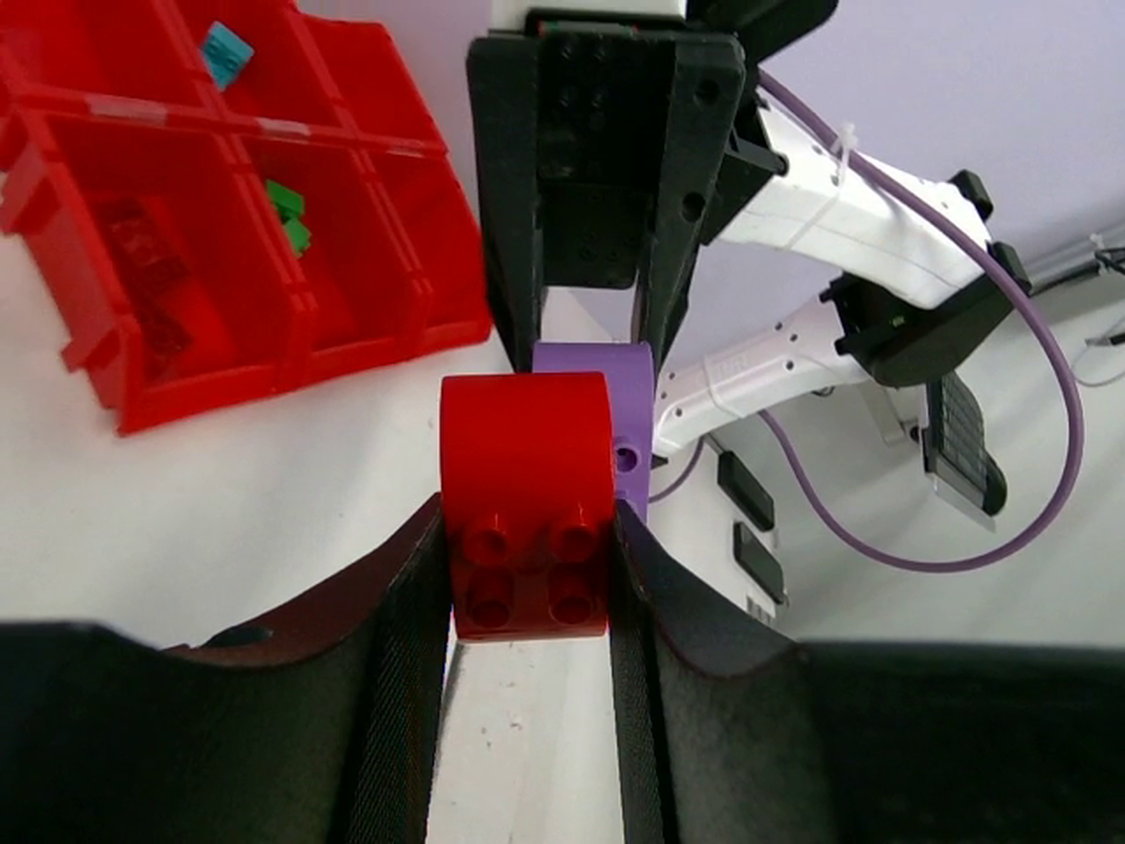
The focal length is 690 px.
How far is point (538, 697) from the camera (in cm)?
61.3
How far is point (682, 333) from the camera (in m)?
0.934
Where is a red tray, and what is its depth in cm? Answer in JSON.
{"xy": [137, 167], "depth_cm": 44.5}
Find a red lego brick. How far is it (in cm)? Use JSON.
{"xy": [524, 438], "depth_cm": 12.8}
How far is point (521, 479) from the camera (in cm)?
12.7
